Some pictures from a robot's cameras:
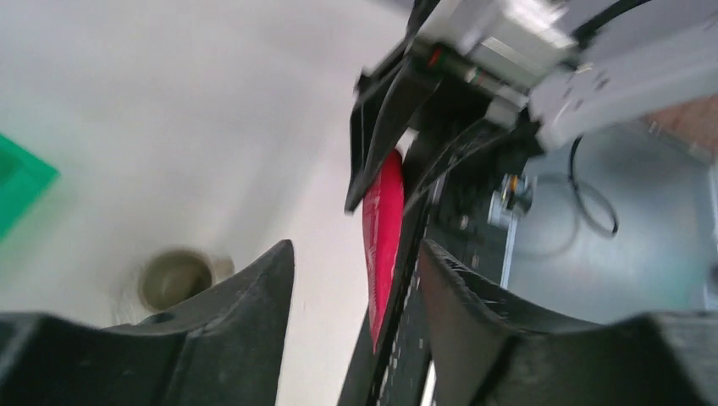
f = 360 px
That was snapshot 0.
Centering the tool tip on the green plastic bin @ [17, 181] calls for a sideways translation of 0.323 m left.
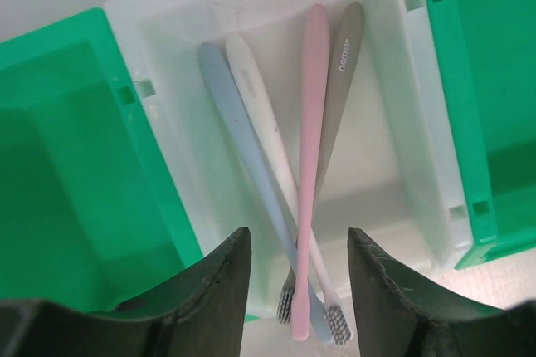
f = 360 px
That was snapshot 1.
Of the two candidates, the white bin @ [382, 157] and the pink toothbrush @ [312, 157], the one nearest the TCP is the pink toothbrush.
